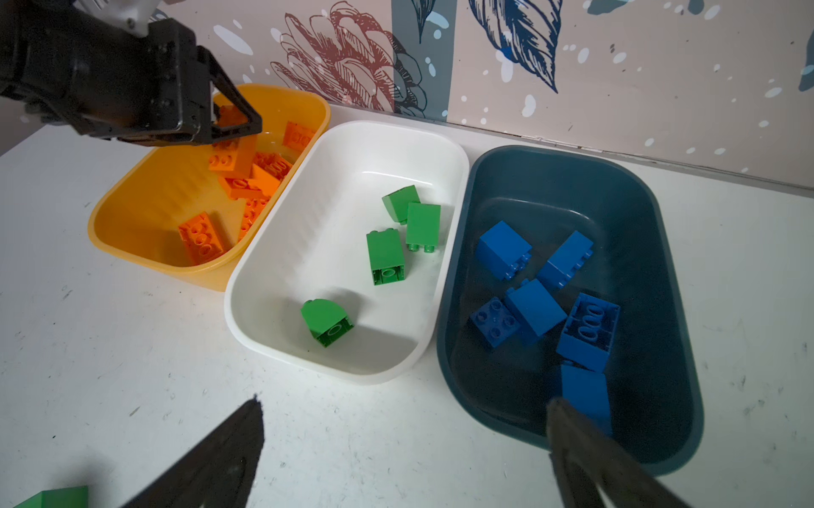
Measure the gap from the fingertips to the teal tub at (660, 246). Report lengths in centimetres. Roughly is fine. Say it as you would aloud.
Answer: Twenty-five centimetres
